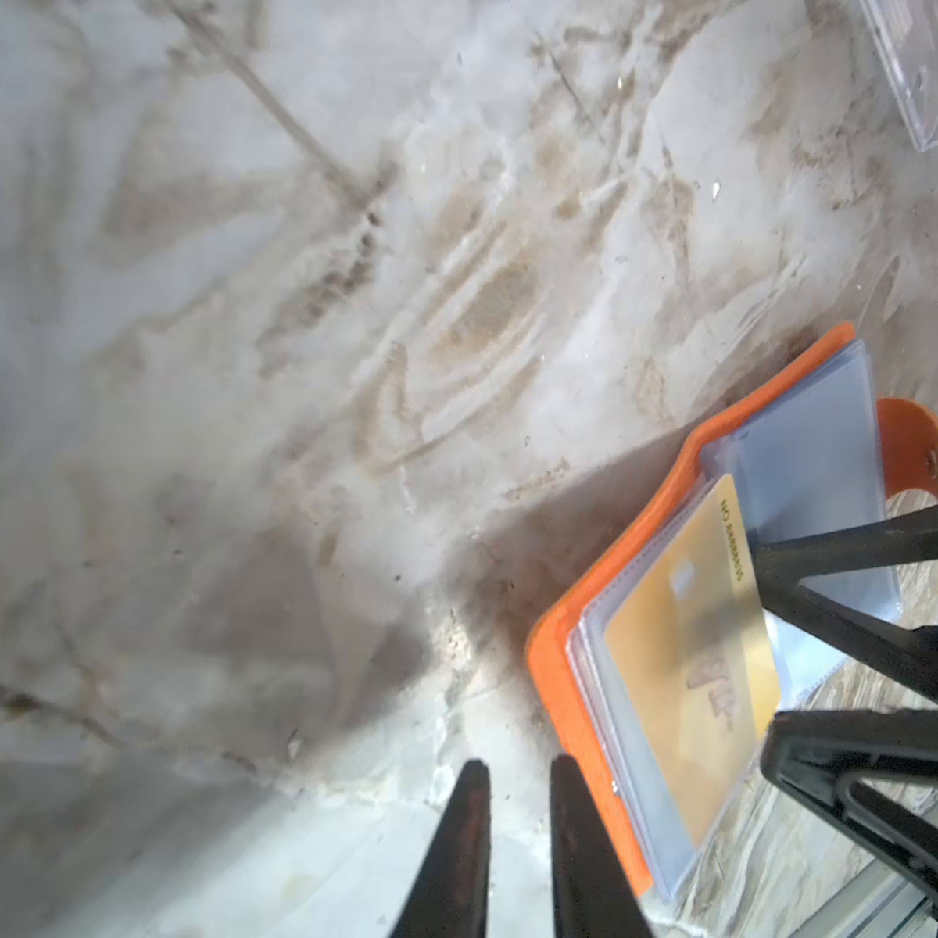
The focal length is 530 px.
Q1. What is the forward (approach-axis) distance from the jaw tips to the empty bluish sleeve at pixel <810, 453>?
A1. 3.5 in in the pointing direction.

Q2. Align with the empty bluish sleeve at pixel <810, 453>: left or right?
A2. My answer: right.

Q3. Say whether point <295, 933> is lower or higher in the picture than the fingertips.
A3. Point <295, 933> is lower in the picture.

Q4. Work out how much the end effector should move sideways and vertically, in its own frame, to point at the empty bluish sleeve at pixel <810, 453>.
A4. Shift 3.6 in right and 1.0 in up.

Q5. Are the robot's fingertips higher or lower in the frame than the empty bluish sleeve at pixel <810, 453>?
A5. The robot's fingertips are lower in the frame.

